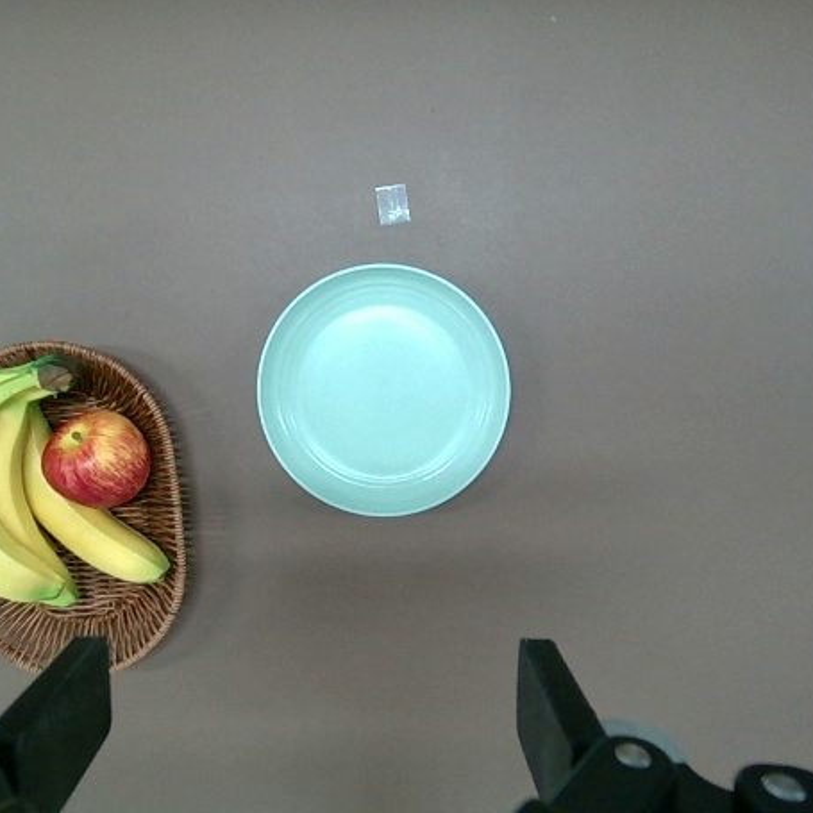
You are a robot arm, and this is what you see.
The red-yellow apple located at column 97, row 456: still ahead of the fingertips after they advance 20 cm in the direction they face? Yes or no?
Yes.
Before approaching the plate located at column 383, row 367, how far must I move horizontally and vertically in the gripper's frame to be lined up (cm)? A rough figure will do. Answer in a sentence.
In gripper coordinates, pointing the fingers straight at the plate located at column 383, row 367 calls for a shift of 3 cm right and 5 cm up.
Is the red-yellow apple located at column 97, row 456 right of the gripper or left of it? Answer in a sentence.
From the hand's current position, the red-yellow apple located at column 97, row 456 is to the left.
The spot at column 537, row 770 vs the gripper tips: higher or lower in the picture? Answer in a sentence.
In the picture, the spot at column 537, row 770 appears lower than the gripper tips.
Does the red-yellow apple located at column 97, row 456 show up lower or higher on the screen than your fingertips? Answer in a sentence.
The red-yellow apple located at column 97, row 456 is higher in the photo.
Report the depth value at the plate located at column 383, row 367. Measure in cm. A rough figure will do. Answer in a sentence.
The plate located at column 383, row 367 has a depth from the camera of 56 cm.
